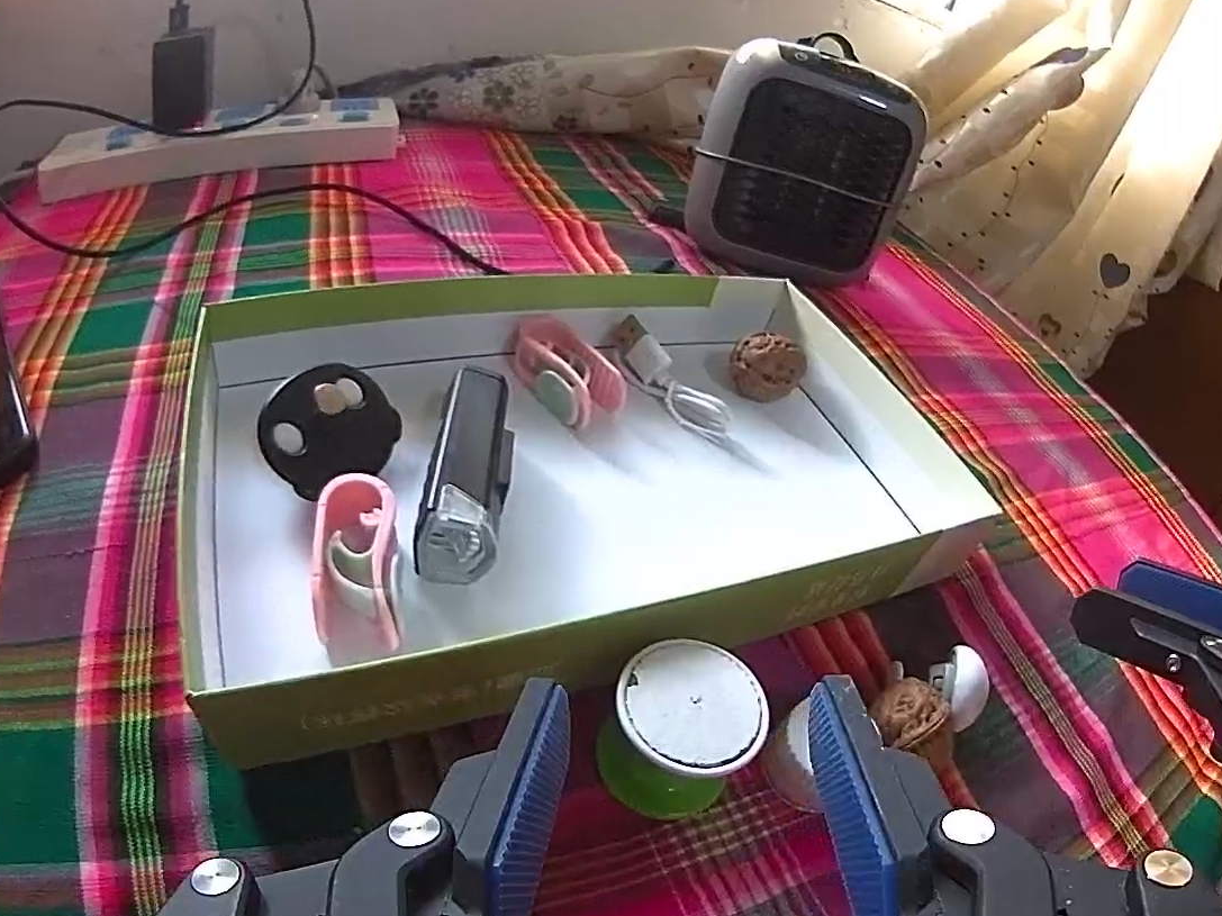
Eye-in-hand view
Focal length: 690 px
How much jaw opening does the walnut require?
3.0 centimeters.
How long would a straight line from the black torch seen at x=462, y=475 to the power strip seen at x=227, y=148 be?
33.8 centimeters.
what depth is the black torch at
17.2 centimeters.
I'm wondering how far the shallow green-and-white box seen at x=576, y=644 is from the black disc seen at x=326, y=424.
10.1 centimeters.
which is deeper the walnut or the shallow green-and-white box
The walnut.
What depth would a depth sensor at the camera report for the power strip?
30.9 centimeters.
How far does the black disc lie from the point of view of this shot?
17.9 centimeters.
